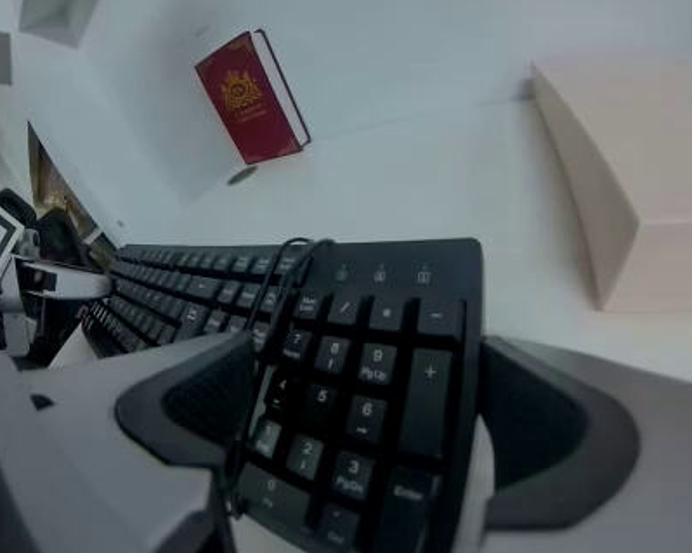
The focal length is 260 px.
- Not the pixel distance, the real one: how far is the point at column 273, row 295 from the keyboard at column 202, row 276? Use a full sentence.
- The distance of the point at column 273, row 295 from the keyboard at column 202, row 276 is about 5.4 centimeters.
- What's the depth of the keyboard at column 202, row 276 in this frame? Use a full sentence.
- In camera coordinates, the keyboard at column 202, row 276 has a depth of 14.5 centimeters.
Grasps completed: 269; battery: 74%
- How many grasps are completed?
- 269 grasps have been completed.
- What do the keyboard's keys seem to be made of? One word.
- Plastic
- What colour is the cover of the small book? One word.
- Red
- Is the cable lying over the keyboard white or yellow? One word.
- Black
